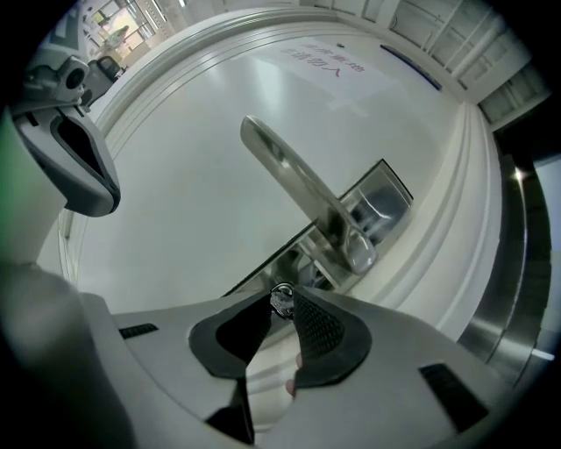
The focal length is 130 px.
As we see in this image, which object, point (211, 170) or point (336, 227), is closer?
point (336, 227)

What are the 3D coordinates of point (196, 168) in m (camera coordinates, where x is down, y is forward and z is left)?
(-0.072, 0.150, 0.111)

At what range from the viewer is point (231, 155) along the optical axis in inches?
5.83

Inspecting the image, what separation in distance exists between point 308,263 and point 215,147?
0.181 meters

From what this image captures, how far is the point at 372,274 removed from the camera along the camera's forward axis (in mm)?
118

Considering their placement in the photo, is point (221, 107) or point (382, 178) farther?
point (221, 107)

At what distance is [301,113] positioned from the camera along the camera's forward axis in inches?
5.84

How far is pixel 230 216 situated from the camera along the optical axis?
141 millimetres

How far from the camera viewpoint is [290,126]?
0.147 meters

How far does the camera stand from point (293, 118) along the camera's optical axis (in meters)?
0.148

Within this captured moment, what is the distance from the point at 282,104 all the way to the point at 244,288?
0.791 feet

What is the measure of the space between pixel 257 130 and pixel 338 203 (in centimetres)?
6.9

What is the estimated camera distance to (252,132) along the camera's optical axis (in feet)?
0.252

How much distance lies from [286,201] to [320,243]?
0.183 ft

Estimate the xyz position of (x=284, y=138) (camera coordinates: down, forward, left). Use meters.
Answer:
(-0.103, 0.146, -0.004)

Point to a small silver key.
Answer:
[281, 301]

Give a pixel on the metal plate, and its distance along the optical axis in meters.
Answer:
[376,197], 0.128 meters

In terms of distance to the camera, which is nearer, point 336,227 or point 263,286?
point 336,227

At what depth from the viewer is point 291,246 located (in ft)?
0.422
